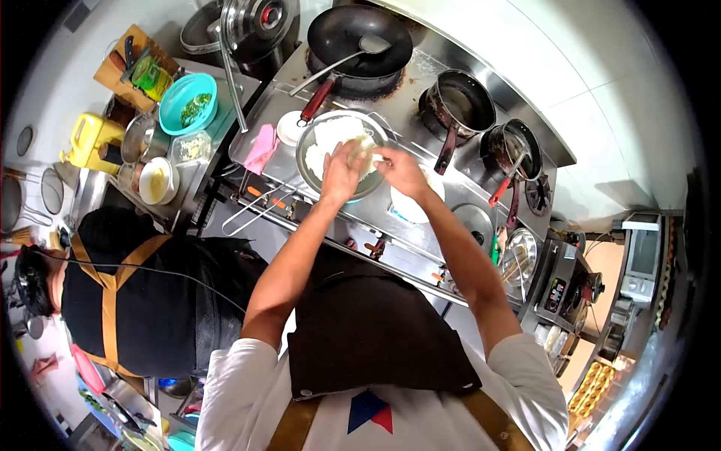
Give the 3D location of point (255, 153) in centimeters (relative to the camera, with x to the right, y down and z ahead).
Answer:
(-29.4, -22.8, 64.1)

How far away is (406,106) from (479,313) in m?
0.66

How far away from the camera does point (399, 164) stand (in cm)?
42.0

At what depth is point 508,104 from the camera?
0.73 m

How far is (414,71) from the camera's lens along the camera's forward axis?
0.68 m

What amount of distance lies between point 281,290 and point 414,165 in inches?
12.98

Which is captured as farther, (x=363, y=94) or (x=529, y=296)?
(x=529, y=296)

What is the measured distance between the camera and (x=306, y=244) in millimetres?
397

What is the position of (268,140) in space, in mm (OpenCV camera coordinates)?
(-249, -262, 632)

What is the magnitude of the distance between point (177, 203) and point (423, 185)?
736mm

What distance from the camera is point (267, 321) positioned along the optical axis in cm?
32.5

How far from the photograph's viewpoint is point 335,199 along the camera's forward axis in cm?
42.5

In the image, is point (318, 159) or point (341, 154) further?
point (318, 159)

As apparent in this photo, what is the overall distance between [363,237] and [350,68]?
96.3cm

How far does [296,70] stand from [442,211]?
63.8cm

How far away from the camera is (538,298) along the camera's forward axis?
2.569 feet

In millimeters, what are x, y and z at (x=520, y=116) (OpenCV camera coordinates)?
(747, -487, 725)

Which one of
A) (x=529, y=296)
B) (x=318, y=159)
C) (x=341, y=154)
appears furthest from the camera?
(x=529, y=296)

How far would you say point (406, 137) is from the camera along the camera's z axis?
2.322 feet

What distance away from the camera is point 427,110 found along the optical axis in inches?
25.39

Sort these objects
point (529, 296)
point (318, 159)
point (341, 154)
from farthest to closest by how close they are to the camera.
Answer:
point (529, 296) > point (318, 159) > point (341, 154)

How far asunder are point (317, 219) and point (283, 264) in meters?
0.10
